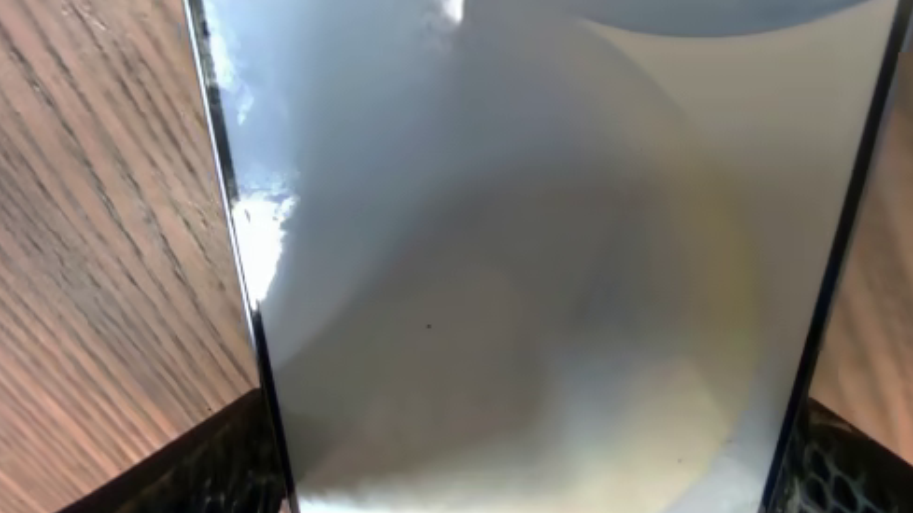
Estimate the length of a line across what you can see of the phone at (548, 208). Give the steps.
True span ≈ 7.6 cm
Endpoints: (226, 208), (856, 208)
Span in pixels = 856 - 226 = 630 px
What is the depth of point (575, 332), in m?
0.079
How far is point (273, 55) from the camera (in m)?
0.066
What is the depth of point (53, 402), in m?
0.115
